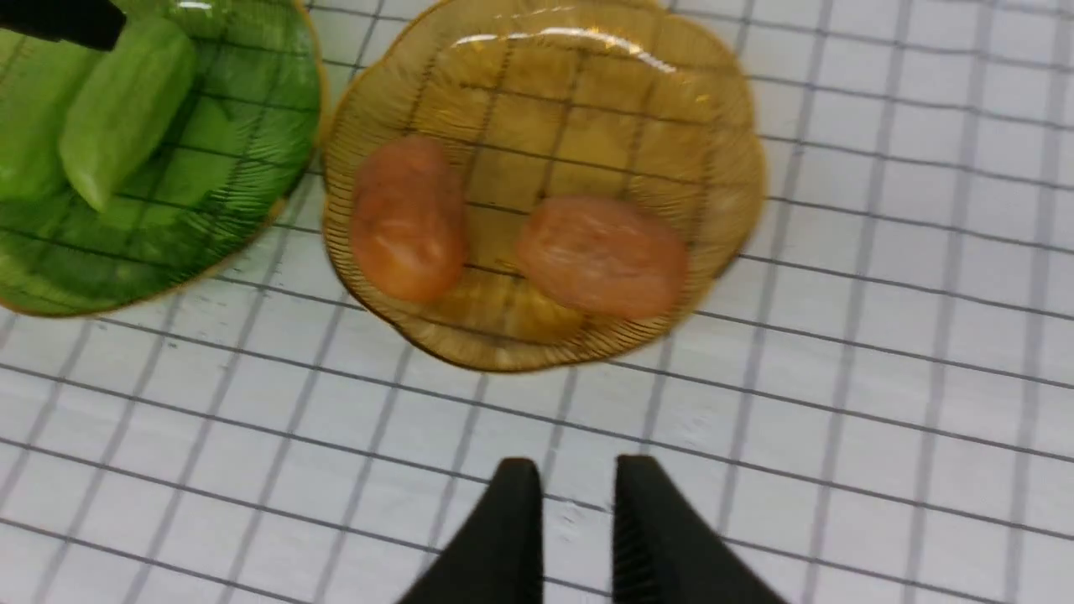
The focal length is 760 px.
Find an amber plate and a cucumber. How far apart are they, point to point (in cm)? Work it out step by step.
Amber plate: pixel (580, 95), depth ≈ 48.5 cm
Cucumber: pixel (136, 89), depth ≈ 45.9 cm
Offset across the image ≈ 26.7 cm
Depth offset = 48.5 - 45.9 = 2.6 cm
Total distance = √(offset across the image² + depth offset²) = √(26.7² + 2.6²) = 26.8 cm
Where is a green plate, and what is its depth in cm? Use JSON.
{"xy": [87, 261], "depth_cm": 46.6}
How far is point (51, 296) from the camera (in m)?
0.450
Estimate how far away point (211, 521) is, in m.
0.410
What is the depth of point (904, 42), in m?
0.487
